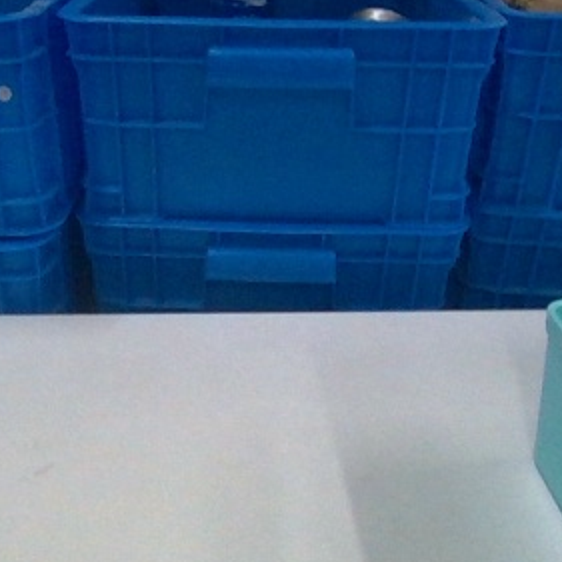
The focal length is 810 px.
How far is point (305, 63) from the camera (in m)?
0.548
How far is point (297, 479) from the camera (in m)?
0.458
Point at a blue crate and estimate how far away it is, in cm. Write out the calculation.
Pixel: (315, 117)
Opposite edges: (81, 83), (481, 83)
Size in the image = 481 − 81 = 400 px
True size ≈ 28.5 cm
Distance = focal length × true size / size in the image = 810 × 28.5 / 400 = 57.7 cm
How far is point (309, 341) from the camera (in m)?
0.579
